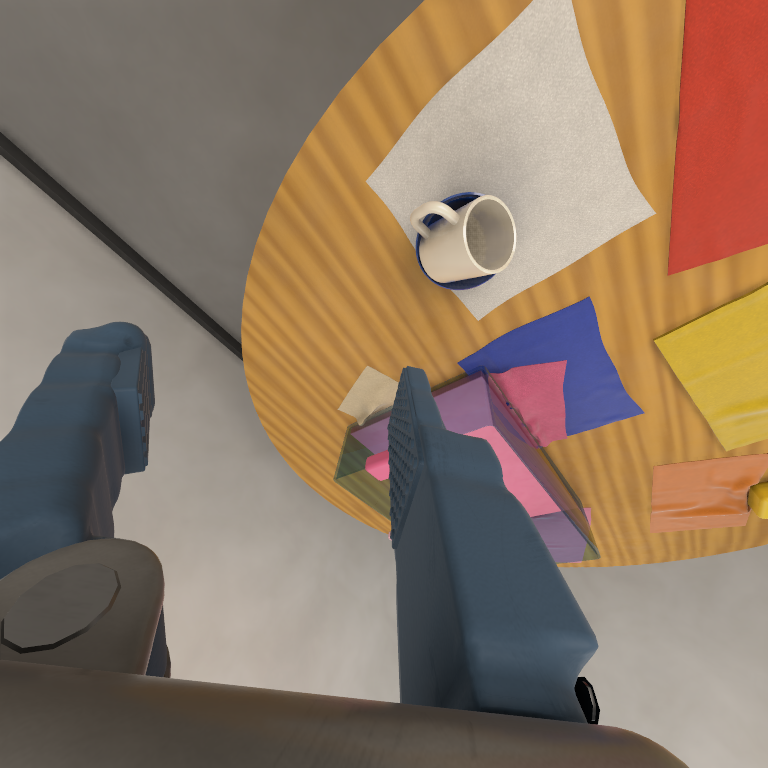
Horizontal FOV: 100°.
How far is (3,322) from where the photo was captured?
92.1 cm

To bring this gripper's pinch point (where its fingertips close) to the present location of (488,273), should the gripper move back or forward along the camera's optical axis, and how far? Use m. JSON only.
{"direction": "forward", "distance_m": 0.206}

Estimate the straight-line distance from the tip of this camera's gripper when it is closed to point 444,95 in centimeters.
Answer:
37.5

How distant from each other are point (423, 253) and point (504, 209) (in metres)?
0.099

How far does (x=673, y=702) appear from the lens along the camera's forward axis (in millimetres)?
1562

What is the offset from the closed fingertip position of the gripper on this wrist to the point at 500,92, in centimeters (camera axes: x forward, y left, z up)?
(18.9, -11.8, 31.1)

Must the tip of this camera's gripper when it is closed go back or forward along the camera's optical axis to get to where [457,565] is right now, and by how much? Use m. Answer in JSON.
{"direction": "back", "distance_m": 0.095}

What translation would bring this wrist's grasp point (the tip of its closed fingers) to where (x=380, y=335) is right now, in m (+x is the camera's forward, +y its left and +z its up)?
(0.412, 0.010, 0.091)

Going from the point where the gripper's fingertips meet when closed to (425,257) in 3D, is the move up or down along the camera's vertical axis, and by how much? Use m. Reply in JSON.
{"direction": "up", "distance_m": 0.161}

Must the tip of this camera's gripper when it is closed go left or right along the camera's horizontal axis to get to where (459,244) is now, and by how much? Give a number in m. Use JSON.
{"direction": "right", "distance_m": 0.075}

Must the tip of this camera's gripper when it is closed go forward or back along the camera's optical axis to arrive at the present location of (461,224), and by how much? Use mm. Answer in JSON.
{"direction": "forward", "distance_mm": 185}

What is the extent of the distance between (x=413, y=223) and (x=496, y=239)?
0.104 metres

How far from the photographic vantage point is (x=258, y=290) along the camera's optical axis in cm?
53.0

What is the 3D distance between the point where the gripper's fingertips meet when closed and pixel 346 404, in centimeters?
54.8

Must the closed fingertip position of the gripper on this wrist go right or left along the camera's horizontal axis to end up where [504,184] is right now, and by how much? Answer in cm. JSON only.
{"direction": "right", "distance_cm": 14.2}

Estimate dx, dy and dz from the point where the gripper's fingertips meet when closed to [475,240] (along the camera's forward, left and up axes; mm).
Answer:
(264, -113, 190)

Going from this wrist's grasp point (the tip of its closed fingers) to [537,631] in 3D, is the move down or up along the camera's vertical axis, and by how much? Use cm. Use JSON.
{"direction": "down", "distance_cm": 2.7}

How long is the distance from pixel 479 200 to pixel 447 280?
9.6cm

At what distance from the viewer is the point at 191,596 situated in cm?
104.3

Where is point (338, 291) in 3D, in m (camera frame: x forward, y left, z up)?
(0.510, 0.073, 0.148)
